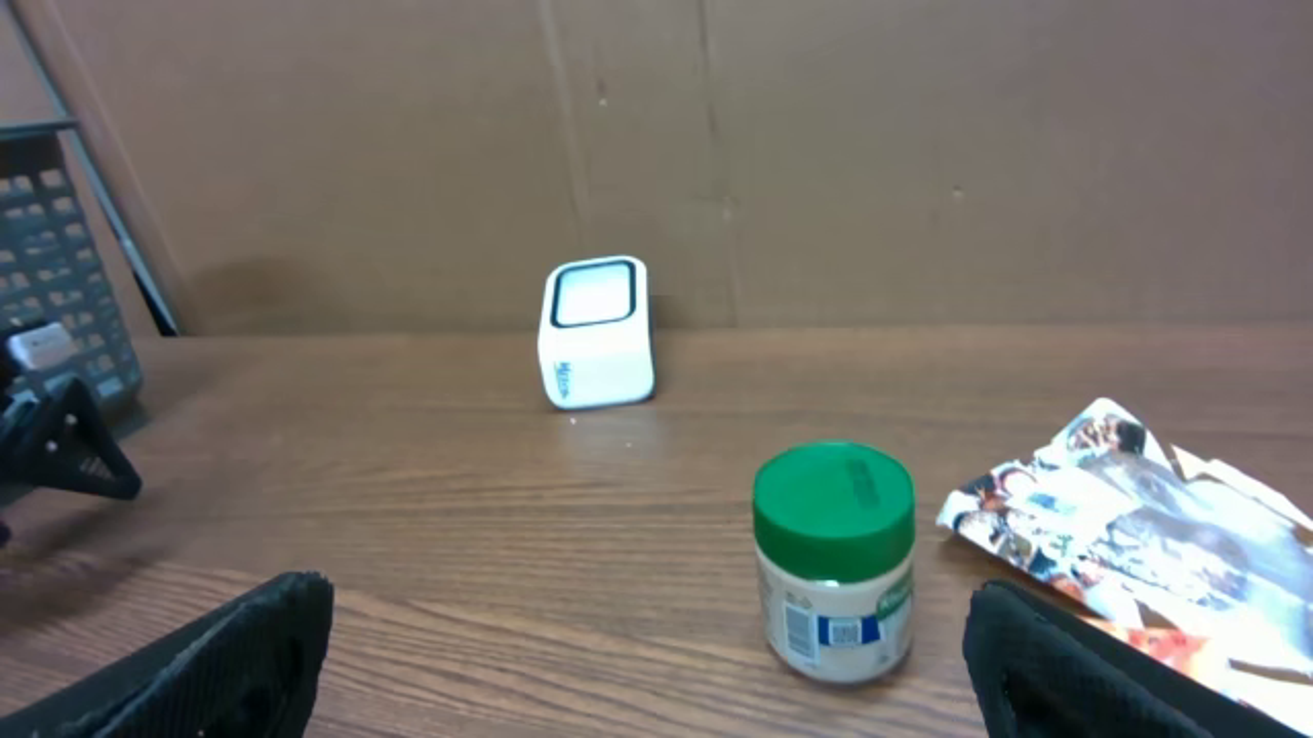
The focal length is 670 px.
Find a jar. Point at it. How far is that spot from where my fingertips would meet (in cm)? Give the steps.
Where the fingertips would meet: pixel (649, 610), depth ≈ 9.5 cm
Jar: pixel (831, 490), depth ≈ 27.2 cm
Ahead = object depth - fingertip depth = 27.2 - 9.5 = 17.7 cm
Right of the fingertips ≈ 7.4 cm
Down from the fingertips ≈ 1.6 cm
Distance = √(ahead² + right² + down²) = √(17.7² + 7.4² + 1.6²) = 19.3 cm
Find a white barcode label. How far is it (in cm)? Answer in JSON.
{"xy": [801, 632], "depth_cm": 27.4}
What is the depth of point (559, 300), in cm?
56.9
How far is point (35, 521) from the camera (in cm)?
51.5
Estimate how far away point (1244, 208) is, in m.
0.482
